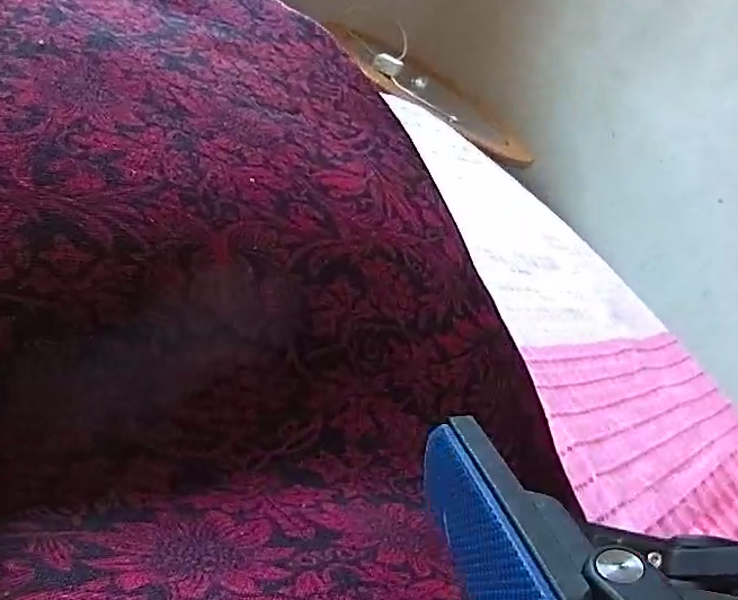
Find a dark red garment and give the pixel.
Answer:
(80, 259)

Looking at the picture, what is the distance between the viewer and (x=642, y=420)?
1.479 ft

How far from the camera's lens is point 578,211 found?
5.504 feet

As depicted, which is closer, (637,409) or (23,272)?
(23,272)

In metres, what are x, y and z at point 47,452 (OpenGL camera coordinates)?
(-0.057, -0.029, -0.114)

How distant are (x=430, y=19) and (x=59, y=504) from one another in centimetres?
198.2

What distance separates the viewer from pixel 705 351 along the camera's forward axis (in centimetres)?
149.3

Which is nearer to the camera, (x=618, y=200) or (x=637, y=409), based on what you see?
(x=637, y=409)

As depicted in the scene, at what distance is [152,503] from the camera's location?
12.3 cm

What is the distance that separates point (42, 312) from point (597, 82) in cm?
172.1

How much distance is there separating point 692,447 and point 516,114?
1.43 m

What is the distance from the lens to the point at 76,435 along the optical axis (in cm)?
11.8

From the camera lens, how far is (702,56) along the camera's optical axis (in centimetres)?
144.6

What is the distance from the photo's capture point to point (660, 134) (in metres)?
1.53

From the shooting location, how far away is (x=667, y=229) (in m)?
1.54

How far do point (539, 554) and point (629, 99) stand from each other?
1689 mm

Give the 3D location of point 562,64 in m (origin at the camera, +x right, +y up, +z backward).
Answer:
(0.522, 0.577, -1.669)

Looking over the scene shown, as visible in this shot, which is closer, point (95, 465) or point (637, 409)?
point (95, 465)
